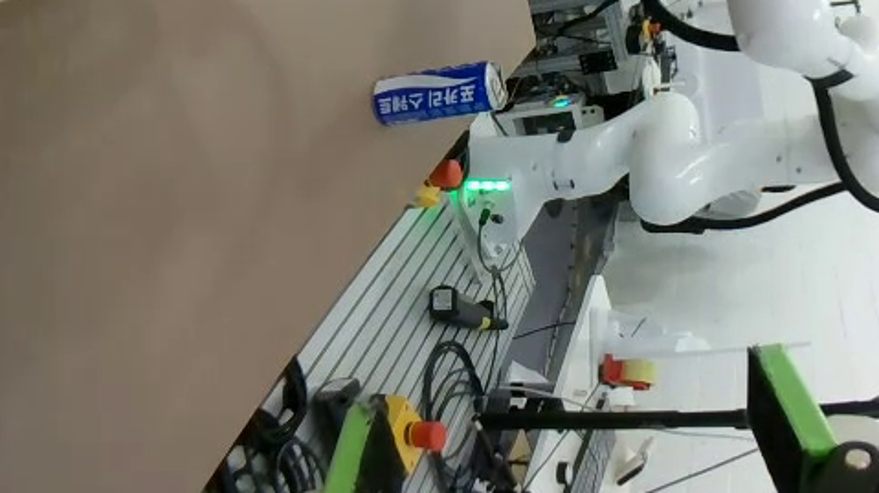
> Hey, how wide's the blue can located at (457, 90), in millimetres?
Approximately 49mm
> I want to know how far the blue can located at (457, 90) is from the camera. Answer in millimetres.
Approximately 658mm
